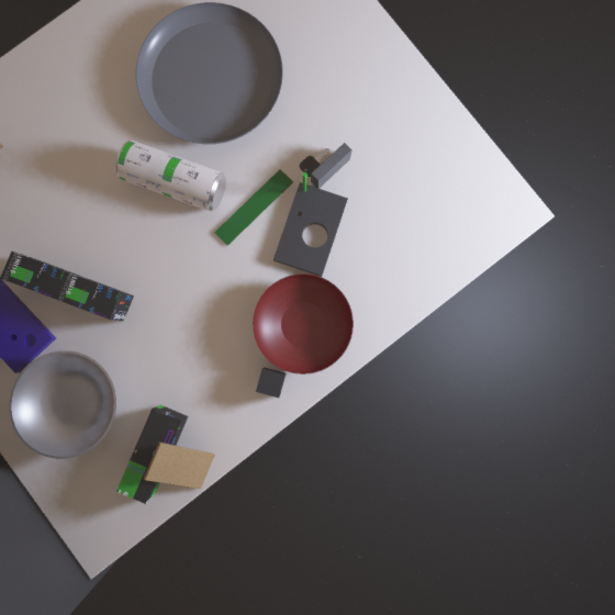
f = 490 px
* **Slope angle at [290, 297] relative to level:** 30°
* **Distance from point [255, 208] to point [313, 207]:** 8 centimetres
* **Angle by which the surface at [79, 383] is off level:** 0°
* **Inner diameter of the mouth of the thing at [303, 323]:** 13 centimetres
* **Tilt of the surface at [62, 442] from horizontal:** 45°
